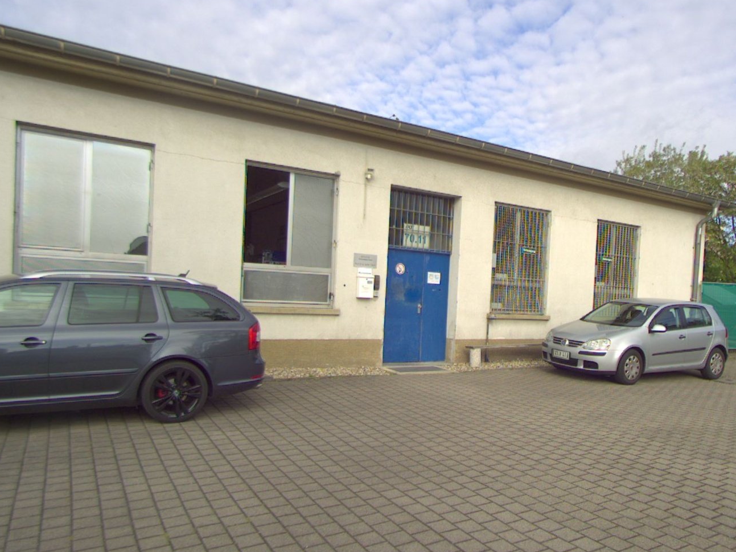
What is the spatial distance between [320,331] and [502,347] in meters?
4.13

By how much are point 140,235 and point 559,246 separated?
8510 millimetres

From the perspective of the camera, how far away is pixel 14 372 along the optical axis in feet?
17.7

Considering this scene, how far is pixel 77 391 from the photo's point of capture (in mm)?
5563

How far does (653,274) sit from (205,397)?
11798 mm

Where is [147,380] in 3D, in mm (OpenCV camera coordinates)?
(-2225, 1035, 5927)

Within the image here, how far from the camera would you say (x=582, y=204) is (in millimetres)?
12706

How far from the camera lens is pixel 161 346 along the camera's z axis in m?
5.90

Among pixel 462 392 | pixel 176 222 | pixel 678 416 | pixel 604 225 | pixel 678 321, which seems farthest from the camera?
pixel 604 225

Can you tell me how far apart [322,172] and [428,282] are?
9.80ft

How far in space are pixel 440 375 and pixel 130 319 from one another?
486cm

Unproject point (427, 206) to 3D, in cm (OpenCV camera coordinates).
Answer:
(118, -130, 1103)

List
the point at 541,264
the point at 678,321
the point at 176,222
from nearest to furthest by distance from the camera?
the point at 176,222, the point at 678,321, the point at 541,264

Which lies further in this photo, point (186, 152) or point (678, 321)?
point (678, 321)

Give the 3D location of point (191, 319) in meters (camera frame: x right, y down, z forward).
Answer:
(-1.88, 0.46, 6.23)

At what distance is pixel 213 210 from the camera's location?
8944 millimetres

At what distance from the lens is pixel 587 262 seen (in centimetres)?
1277

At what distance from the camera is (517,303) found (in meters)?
13.5

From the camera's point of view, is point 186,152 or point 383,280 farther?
point 383,280

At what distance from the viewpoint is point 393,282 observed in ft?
35.4

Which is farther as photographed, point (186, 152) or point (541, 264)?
point (541, 264)

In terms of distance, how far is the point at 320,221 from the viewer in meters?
9.90

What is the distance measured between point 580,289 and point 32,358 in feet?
35.5
